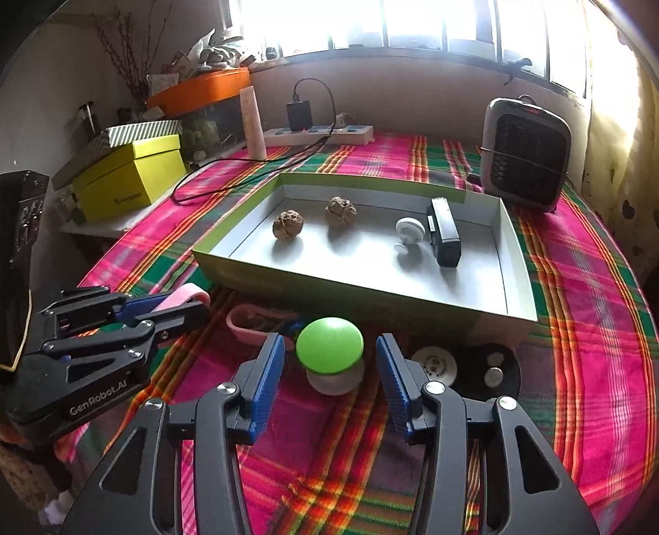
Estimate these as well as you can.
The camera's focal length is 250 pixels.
[request] What's the 3D distance the black round holder located at column 494, row 371 to the white disc located at column 435, row 364, in cm?
[reply] Approx. 3.2 cm.
[request] Could you estimate how far the white knob located at column 410, row 231 is from the camera, in cm?
[reply] Approx. 19.3 cm.
[request] Guess how far the heater located at column 525, row 157 is from the lens. In cm, please.
[reply] Approx. 19.8 cm.
[request] How far does the power strip located at column 321, row 134 lie from the point of view of this shot, in cm?
[reply] Approx. 43.8 cm.
[request] Estimate the camera's range to the black block located at column 445, row 231. In cm, please.
[reply] Approx. 17.7 cm.
[request] How far away does the white disc located at column 435, row 364 sit from the point where this was shot, in cm?
[reply] Approx. 11.6 cm.
[request] Which is the more faraway one, the yellow box located at column 128, row 177 or the black round holder located at column 494, row 371?
[reply] The yellow box.
[request] Verify: the surface at column 406, row 138 has smaller depth from the camera than the green box located at column 330, row 288. (Y/N)
[reply] N.
